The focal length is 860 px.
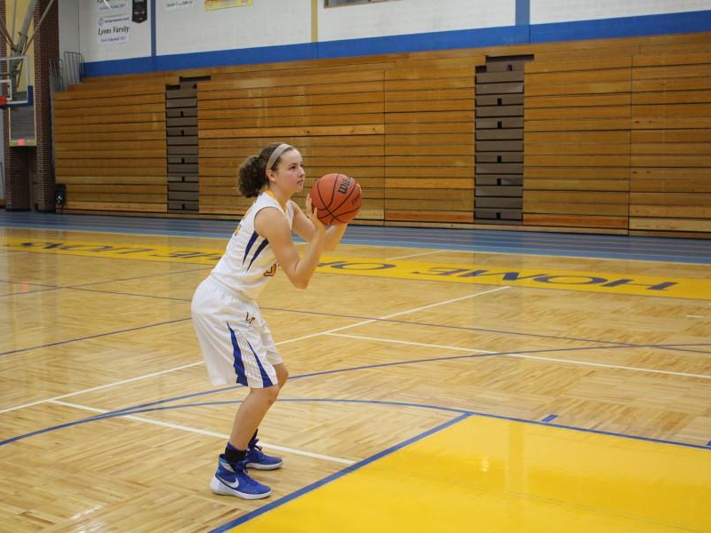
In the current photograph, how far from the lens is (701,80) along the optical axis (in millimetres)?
13953

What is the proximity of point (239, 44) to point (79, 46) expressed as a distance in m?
5.22

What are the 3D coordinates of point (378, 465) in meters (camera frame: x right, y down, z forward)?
(0.10, 0.85, 3.70)

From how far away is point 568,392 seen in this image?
491cm

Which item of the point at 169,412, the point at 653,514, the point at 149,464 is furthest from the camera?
the point at 169,412

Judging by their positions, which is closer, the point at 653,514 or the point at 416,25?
the point at 653,514

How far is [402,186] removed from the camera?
1703 centimetres

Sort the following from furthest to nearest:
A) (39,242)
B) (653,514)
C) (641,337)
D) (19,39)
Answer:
1. (19,39)
2. (39,242)
3. (641,337)
4. (653,514)

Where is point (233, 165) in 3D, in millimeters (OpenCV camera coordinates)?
(-2668, -2202, 18875)

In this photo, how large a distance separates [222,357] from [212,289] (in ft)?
0.93

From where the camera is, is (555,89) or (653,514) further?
(555,89)

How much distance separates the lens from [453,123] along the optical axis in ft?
53.7

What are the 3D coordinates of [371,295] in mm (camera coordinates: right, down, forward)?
(164, 289, 8648)

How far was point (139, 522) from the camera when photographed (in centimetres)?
310

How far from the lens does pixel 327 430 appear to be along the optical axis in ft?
13.9

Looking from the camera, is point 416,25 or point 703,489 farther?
point 416,25

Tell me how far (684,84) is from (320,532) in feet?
42.7

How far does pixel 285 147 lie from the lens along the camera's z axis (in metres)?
3.57

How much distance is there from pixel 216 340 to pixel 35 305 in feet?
17.3

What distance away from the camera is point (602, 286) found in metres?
9.08

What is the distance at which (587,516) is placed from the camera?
3.10 metres

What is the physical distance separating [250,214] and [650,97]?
12480 millimetres

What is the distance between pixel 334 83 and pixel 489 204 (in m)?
4.11
